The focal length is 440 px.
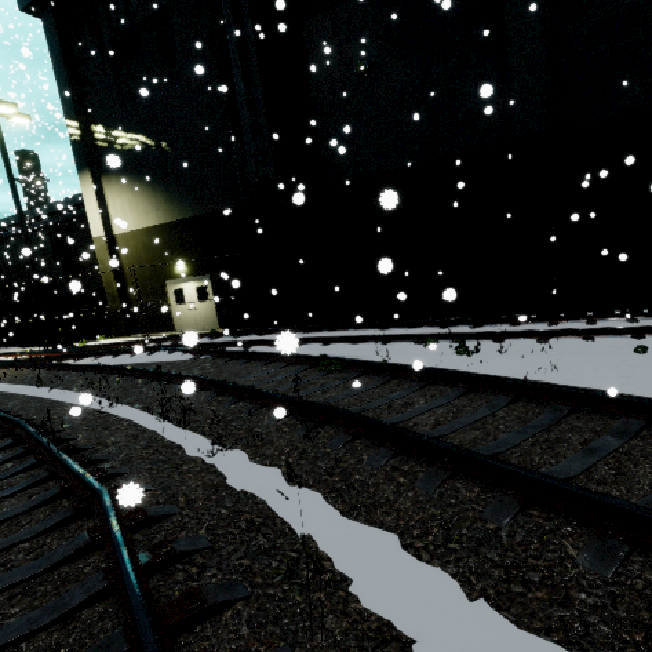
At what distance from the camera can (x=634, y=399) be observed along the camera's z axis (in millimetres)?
4350

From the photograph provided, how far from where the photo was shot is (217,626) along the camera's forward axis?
2.53m

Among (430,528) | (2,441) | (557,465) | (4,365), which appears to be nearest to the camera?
(430,528)

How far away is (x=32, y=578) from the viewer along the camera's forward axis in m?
3.34

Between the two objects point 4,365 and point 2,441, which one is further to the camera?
point 4,365

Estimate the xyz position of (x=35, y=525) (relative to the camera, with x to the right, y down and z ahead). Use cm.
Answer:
(-261, 183, 410)

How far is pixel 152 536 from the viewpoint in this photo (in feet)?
11.9

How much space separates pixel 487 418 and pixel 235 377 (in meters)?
5.84

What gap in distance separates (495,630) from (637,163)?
12791mm

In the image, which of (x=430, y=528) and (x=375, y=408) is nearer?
(x=430, y=528)

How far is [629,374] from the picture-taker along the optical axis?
6299 millimetres

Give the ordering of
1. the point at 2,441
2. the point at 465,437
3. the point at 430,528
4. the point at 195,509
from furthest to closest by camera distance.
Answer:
the point at 2,441
the point at 465,437
the point at 195,509
the point at 430,528

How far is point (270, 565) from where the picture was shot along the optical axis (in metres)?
3.07

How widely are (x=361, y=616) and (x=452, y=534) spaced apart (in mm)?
952

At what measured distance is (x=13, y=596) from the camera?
318cm

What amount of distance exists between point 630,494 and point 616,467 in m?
0.45

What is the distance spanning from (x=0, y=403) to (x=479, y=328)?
11.2m

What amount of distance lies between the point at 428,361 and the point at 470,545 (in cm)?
618

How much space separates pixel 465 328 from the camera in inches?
457

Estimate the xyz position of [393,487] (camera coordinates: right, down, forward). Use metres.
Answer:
(0.62, 1.48, 3.86)

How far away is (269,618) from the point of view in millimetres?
2531

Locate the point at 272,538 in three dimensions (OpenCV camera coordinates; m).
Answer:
(-0.42, 1.71, 3.46)

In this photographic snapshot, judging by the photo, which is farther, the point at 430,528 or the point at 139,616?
the point at 430,528
